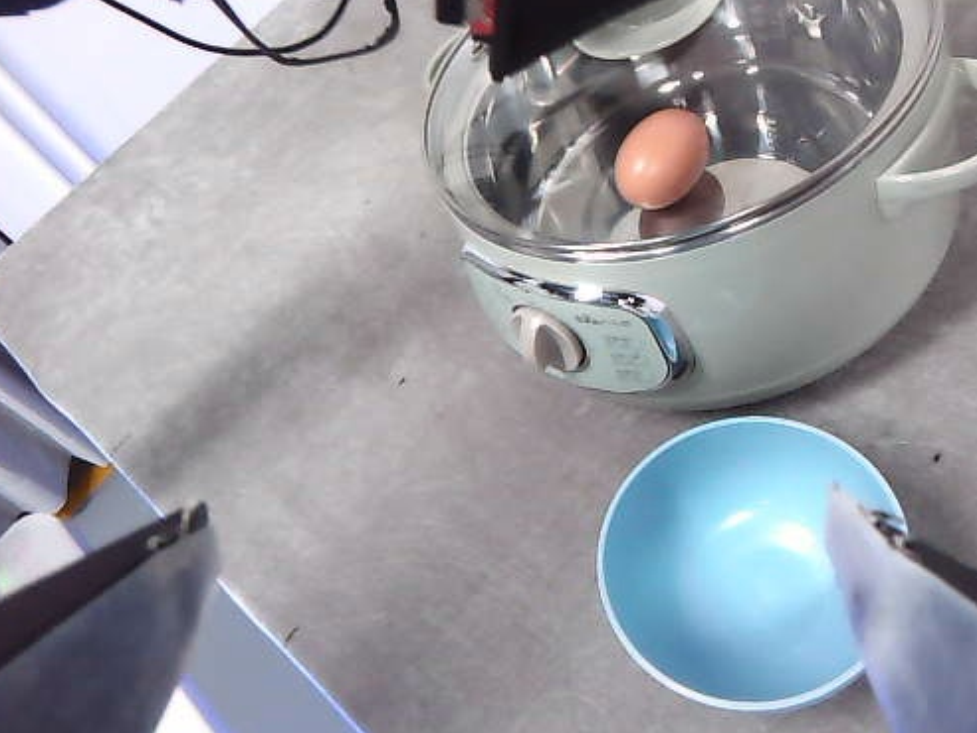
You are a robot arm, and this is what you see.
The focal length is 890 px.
Moving the brownish egg at [662, 157] away from the photo's centre by pushing: which side is the pusher on, left or right?
left
Could the gripper sweep through the whole right half of the photo and hit the brownish egg at [662, 157]?
yes
